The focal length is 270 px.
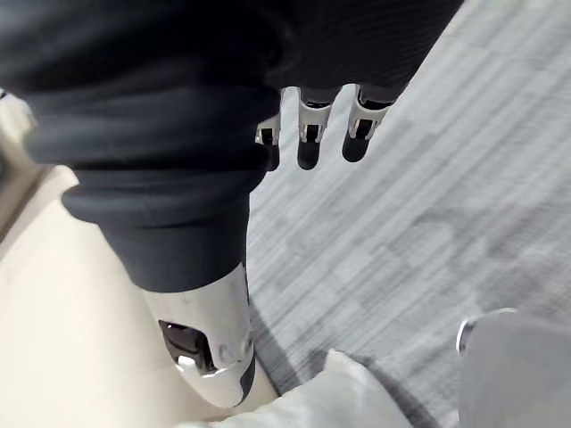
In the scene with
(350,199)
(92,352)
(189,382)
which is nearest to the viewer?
(189,382)

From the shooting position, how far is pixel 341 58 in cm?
6.4

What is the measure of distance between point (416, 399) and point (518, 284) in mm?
265

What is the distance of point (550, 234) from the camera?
0.446 meters

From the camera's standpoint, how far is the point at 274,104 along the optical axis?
5.9 cm

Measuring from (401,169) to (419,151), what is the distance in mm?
56

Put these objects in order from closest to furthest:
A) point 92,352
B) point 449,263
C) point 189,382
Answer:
1. point 189,382
2. point 92,352
3. point 449,263

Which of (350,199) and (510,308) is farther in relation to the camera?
(350,199)

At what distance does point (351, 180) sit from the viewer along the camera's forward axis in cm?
68.2

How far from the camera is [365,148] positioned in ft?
0.566

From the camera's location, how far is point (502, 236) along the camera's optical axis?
1.575ft

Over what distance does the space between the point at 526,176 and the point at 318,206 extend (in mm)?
415

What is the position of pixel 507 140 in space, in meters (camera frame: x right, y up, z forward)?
(0.444, 0.162, 0.519)

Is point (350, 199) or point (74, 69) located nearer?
point (74, 69)

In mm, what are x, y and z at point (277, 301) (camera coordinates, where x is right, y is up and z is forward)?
(-1, -202, 697)

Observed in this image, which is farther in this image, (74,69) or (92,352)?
(92,352)

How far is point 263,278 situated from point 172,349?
68.2 centimetres

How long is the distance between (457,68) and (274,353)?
0.795 meters

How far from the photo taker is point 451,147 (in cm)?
57.1

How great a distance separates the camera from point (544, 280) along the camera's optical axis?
433mm

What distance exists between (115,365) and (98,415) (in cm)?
5.8

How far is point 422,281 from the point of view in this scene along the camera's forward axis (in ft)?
1.728

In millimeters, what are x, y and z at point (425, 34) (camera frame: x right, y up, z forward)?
(34, 44, 62)
